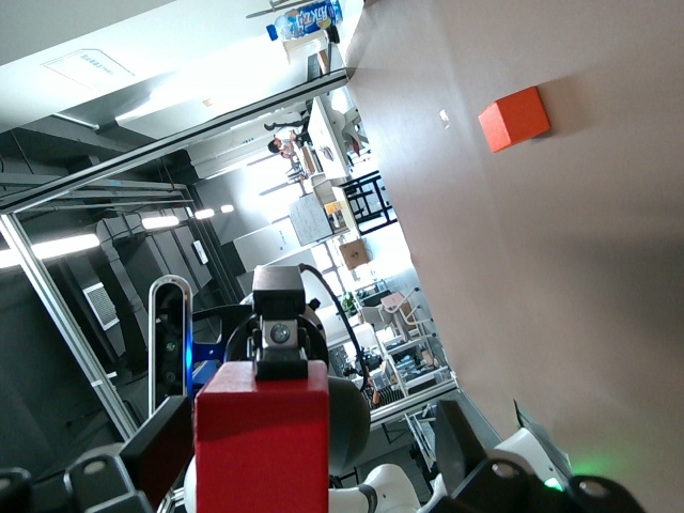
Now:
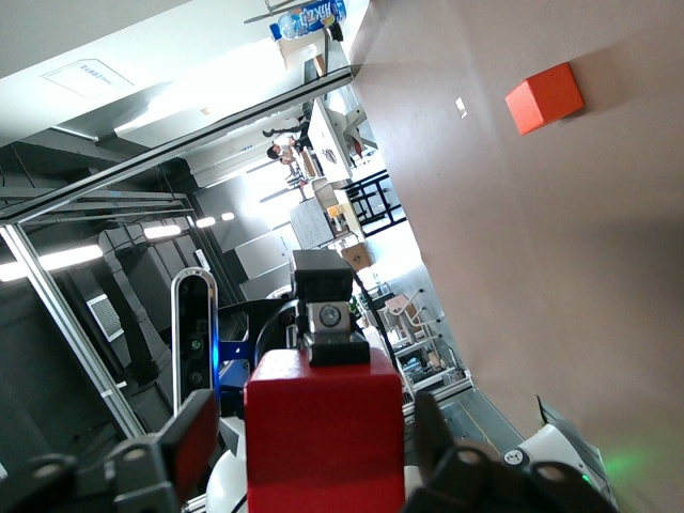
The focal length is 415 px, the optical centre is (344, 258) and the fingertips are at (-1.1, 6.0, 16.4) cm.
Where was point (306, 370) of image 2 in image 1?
[251, 384]
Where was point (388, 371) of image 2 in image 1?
[321, 387]
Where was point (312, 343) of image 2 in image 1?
[259, 360]
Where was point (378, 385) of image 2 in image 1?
[312, 400]
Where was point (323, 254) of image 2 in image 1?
[283, 274]
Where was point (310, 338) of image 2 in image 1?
[260, 353]
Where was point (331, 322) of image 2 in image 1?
[281, 339]
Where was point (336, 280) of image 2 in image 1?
[289, 300]
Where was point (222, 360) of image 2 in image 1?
[196, 361]
